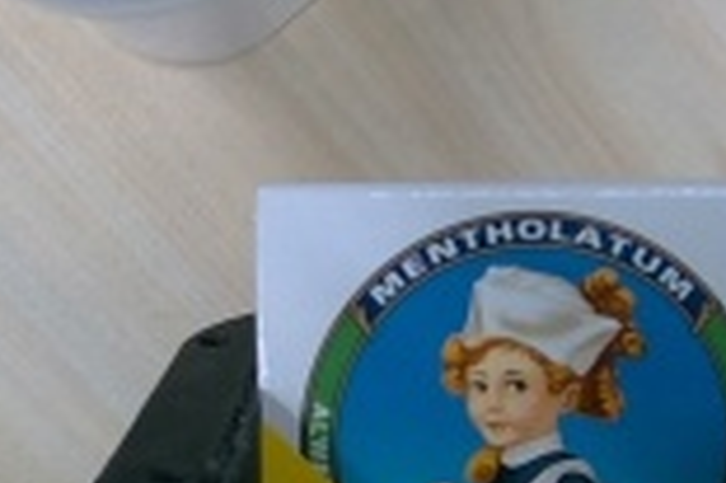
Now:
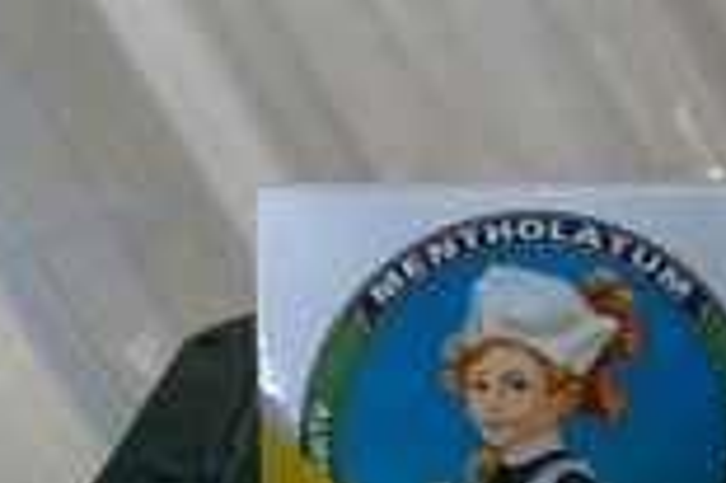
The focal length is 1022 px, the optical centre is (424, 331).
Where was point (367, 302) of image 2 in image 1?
moved
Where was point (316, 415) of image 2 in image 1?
moved
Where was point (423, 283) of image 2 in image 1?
moved
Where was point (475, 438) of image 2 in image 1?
moved
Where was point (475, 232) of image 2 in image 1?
moved
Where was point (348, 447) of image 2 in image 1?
moved
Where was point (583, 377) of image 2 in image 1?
moved
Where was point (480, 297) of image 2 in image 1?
moved
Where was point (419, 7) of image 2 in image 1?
out of view
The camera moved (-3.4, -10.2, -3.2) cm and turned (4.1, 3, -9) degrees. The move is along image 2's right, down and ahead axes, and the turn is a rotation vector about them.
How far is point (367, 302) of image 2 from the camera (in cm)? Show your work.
In image 1: it moved, so can't triangulate
Estimated depth ≈ 8.4 cm
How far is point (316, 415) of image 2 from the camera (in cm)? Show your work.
In image 1: it moved, so can't triangulate
Estimated depth ≈ 8.5 cm
